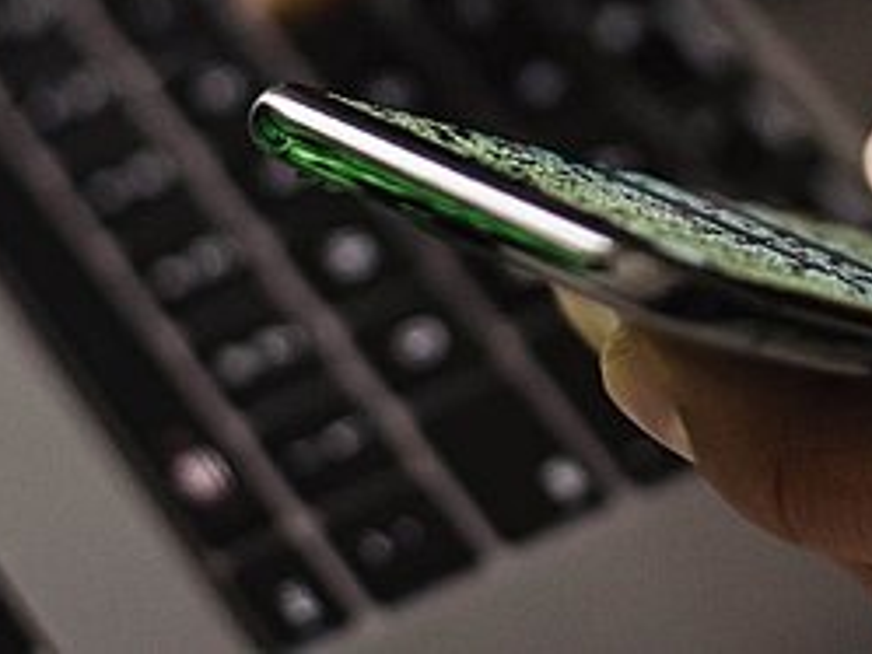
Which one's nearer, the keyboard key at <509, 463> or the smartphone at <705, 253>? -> The smartphone.
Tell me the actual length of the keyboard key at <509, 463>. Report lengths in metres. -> About 0.020 metres.
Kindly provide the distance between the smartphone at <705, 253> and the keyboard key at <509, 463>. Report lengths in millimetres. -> About 158 millimetres.
